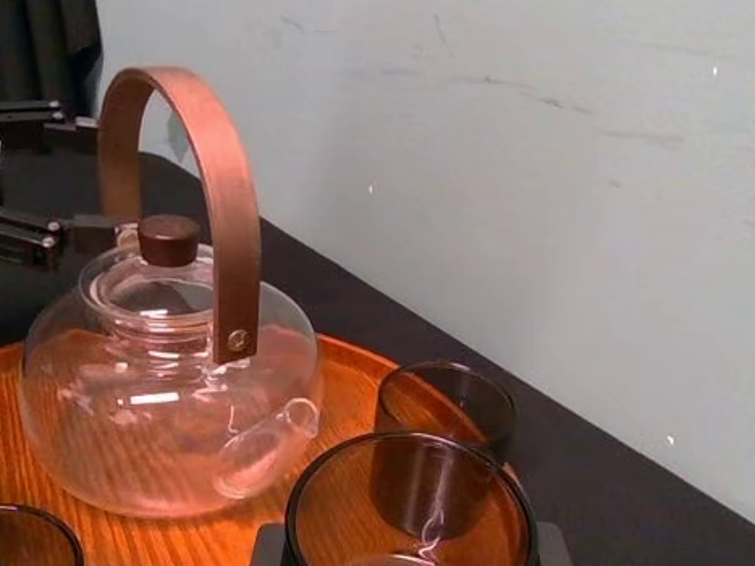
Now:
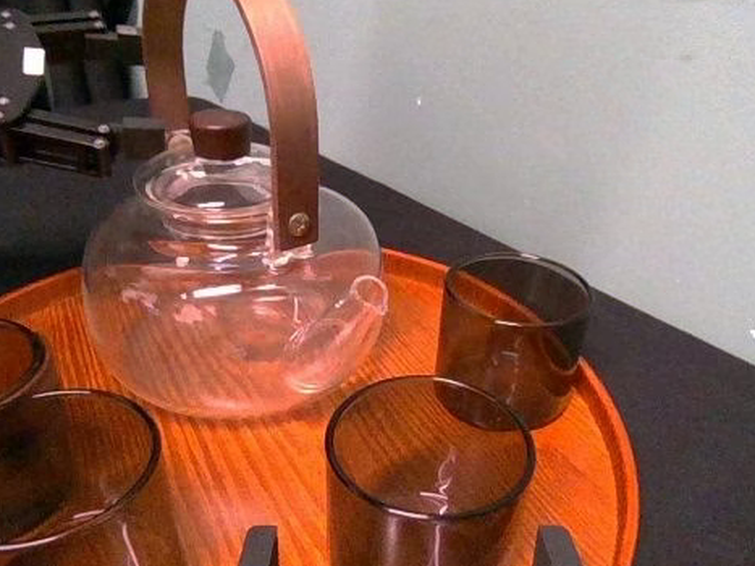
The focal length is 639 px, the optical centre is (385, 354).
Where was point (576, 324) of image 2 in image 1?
[499, 442]
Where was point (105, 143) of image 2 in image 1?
[54, 241]
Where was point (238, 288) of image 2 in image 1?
[175, 396]
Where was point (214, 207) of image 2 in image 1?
[156, 315]
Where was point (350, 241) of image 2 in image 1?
[288, 344]
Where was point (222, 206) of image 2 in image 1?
[164, 313]
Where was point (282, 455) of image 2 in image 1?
[211, 555]
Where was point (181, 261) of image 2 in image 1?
[120, 366]
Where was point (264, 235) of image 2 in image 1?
[204, 343]
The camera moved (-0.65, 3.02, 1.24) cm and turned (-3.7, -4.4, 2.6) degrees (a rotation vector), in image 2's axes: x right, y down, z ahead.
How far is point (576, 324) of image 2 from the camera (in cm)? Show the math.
Same point in image 1: (499, 442)
Lens distortion: small
Without the rotation = (499, 442) rotated by (3.7, 4.4, -2.6) degrees = (553, 395)
Disparity in y = 395 - 324 = 71 px
Pixels from centre = 395 - 354 = 41 px
Depth = (focal length * move down - pixels from centre * move ahead) / disparity = (639 * 3.02 - 41 * 1.24) / 71 = (1929.78 - 50.84) / 71 = 1878.94 / 71 = 26.5 cm
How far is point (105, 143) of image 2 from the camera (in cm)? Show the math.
Same point in image 1: (54, 241)
Lens distortion: small
Without the rotation = (54, 241) rotated by (3.7, 4.4, -2.6) degrees = (105, 217)
Disparity in y = 217 - 143 = 74 px
Pixels from centre = 217 - 354 = -137 px
Depth = (focal length * move down - pixels from centre * move ahead) / disparity = (639 * 3.02 - (-137) * 1.24) / 74 = (1929.78 - (-169.88)) / 74 = 2099.66 / 74 = 28.4 cm
